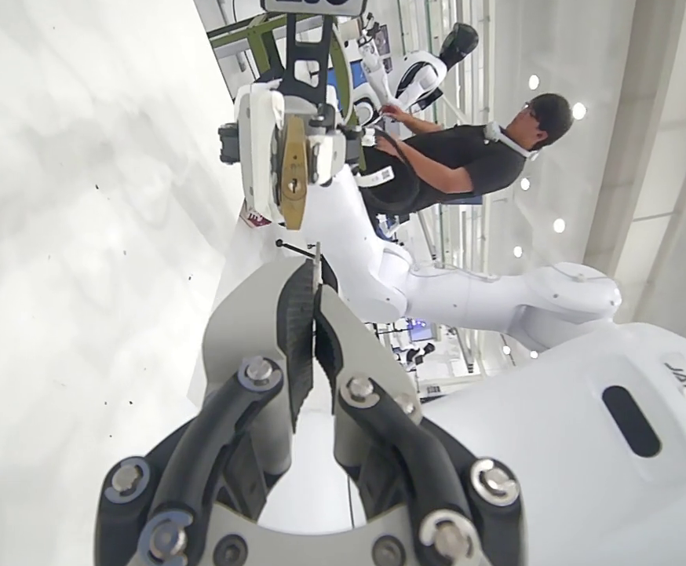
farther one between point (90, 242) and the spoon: spoon not visible
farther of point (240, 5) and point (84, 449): point (240, 5)
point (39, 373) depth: 8.2 in
